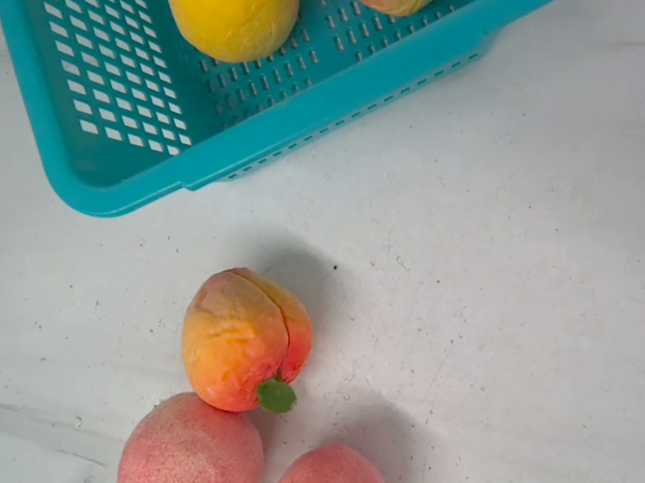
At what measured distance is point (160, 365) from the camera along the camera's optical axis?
330 mm

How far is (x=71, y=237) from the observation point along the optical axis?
364mm

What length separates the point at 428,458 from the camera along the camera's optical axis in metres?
0.269

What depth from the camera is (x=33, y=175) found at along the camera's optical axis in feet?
1.246

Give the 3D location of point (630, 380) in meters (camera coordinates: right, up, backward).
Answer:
(0.172, -0.072, -0.241)

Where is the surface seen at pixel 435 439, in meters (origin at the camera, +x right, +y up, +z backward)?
(0.068, -0.110, -0.269)

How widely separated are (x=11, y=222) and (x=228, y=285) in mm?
209

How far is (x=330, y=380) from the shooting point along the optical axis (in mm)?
294

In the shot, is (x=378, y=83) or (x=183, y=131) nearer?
(x=378, y=83)

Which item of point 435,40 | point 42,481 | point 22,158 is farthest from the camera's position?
point 22,158

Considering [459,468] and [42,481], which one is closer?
[459,468]

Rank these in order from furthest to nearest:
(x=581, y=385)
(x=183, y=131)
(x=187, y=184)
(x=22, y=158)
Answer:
(x=22, y=158), (x=183, y=131), (x=581, y=385), (x=187, y=184)

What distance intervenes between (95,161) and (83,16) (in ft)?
0.298

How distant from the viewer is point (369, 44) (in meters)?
0.310

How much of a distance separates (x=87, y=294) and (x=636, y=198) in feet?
1.179

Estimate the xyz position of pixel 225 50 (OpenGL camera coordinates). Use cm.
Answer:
(-5.3, 10.2, -29.4)

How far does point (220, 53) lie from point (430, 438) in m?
0.245

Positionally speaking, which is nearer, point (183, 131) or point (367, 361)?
point (367, 361)

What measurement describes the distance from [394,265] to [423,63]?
0.126 meters

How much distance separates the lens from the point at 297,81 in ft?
1.057

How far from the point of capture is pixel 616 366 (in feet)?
0.800

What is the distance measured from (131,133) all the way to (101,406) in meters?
0.177

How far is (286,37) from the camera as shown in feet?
1.010
